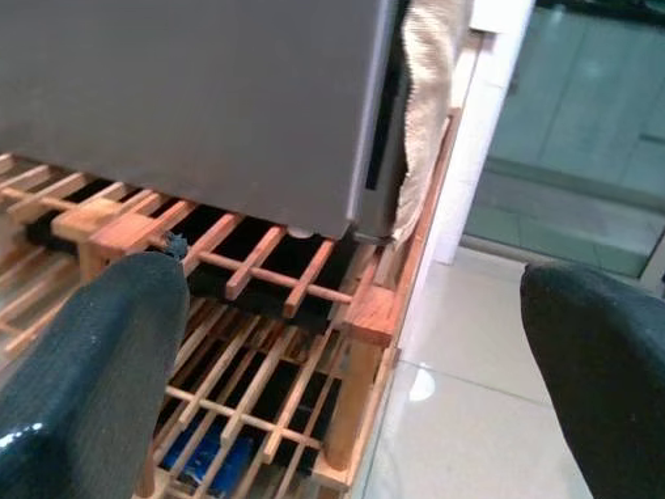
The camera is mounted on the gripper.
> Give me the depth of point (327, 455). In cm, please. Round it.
about 53 cm
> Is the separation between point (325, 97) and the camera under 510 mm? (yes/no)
yes
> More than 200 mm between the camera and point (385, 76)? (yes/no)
yes
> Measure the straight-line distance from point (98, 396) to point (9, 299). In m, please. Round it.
about 0.70 m
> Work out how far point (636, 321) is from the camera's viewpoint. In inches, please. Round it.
about 3 in
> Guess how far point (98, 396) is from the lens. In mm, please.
about 63 mm
